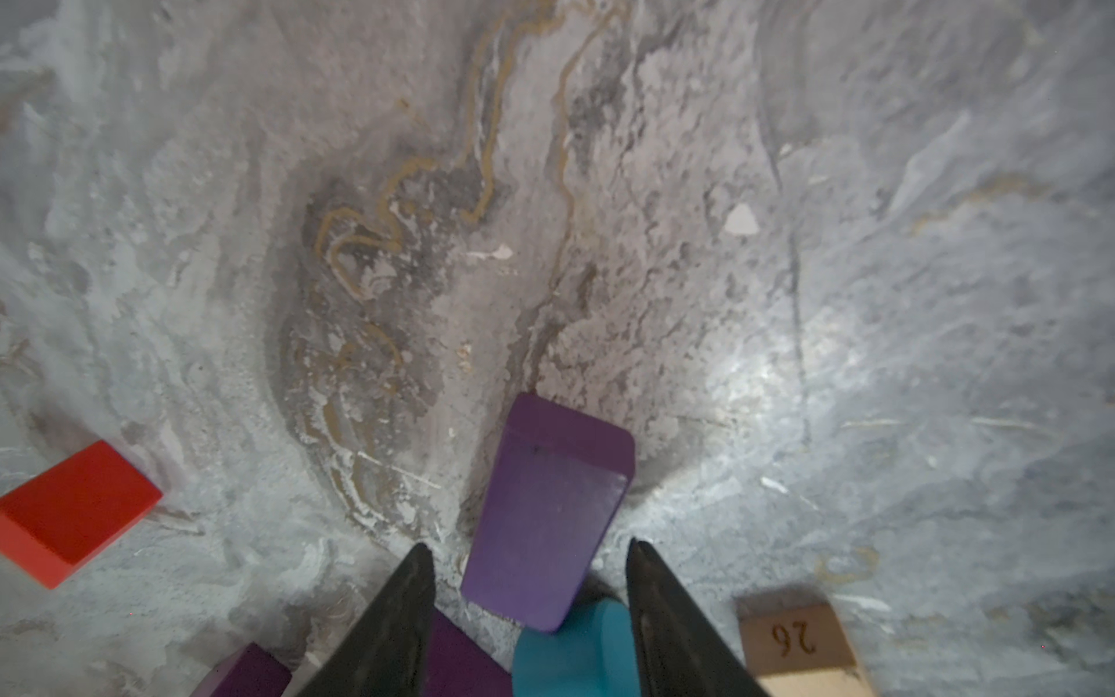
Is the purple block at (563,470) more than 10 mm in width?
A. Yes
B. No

A. Yes

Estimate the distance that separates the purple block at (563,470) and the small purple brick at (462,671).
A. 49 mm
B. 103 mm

B. 103 mm

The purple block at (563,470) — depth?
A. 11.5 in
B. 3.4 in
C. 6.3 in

B. 3.4 in

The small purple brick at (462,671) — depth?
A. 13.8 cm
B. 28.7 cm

A. 13.8 cm

